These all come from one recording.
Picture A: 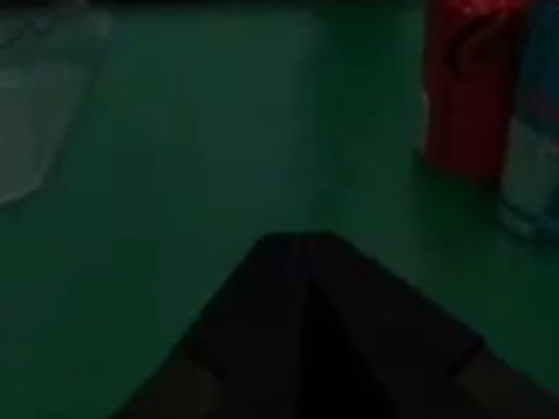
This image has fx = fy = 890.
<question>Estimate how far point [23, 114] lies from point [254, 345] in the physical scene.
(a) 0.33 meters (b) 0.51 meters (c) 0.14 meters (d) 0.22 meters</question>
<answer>b</answer>
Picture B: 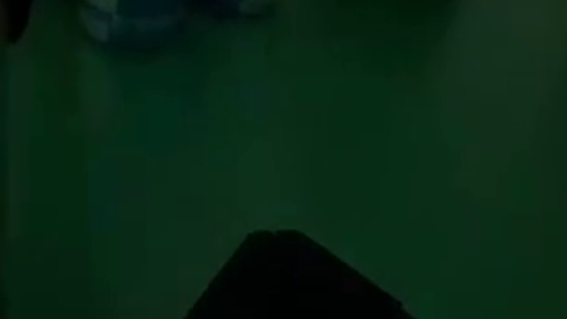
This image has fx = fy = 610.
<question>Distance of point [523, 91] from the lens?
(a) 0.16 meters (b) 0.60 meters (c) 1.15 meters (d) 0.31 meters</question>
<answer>d</answer>
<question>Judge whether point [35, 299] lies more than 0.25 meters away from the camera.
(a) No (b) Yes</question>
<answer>a</answer>
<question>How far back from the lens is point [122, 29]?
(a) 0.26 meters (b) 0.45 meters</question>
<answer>a</answer>
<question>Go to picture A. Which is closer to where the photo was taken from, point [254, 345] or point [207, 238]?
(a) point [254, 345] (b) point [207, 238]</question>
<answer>a</answer>
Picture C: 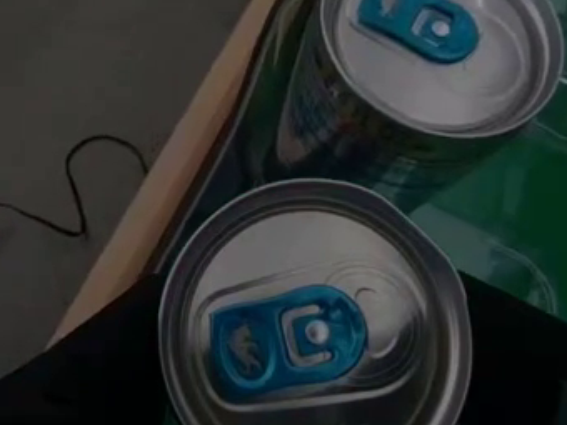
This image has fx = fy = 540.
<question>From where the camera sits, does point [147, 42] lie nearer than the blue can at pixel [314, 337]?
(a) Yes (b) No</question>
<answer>b</answer>
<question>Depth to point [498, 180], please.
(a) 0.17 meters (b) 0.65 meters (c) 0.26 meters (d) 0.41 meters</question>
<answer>c</answer>
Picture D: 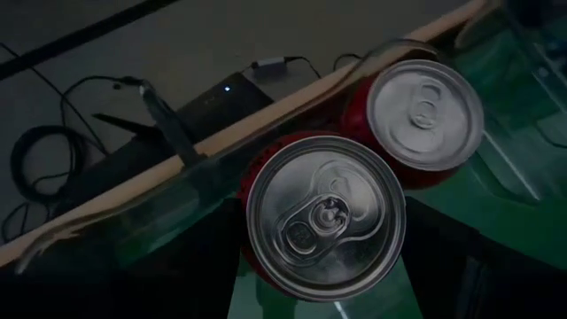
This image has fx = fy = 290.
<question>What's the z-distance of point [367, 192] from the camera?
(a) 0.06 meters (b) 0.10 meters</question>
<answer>b</answer>
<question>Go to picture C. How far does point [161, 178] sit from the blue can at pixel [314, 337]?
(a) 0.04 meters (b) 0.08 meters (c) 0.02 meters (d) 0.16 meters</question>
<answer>d</answer>
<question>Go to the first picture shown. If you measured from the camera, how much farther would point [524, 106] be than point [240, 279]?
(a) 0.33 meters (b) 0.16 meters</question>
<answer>a</answer>
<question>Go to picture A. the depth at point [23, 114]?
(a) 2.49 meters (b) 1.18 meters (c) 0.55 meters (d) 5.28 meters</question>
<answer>c</answer>
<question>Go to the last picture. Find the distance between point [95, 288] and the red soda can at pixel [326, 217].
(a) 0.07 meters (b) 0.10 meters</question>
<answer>a</answer>
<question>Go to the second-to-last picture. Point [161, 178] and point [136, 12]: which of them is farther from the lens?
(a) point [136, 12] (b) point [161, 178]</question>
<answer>a</answer>
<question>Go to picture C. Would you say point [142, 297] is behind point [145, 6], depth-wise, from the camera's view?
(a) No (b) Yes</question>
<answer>a</answer>
